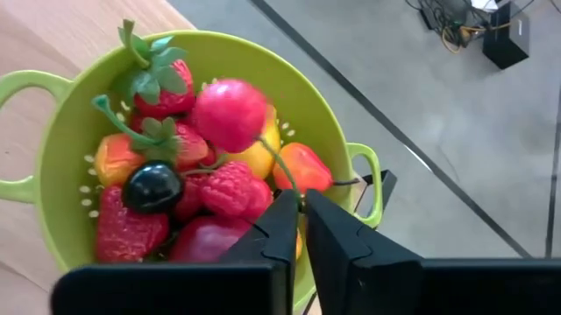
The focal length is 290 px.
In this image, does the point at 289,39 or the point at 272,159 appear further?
the point at 289,39

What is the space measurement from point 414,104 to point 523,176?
1223 mm

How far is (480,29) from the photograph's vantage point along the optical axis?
8.255ft

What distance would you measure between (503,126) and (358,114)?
153.7cm

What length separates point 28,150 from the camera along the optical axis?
0.17 metres

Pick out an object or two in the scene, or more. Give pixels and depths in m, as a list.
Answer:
- red cherry (230, 114): 0.124 m
- lime-green bowl (60, 175): 0.118 m

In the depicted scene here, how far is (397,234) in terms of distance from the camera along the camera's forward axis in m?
1.59

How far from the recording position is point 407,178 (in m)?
1.73

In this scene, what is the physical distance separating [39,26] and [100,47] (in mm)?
36

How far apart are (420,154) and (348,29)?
37.08 inches

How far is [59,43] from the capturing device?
187mm

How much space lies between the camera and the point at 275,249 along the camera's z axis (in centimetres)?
6.3

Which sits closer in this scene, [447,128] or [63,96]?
[63,96]

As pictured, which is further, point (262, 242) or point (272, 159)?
point (272, 159)

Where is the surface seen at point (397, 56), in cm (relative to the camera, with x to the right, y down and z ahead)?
(84.1, -70.3, 201.2)

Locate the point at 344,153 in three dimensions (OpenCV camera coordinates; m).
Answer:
(0.039, -0.001, 0.170)

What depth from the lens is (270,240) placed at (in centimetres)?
6.7

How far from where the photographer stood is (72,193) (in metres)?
0.12
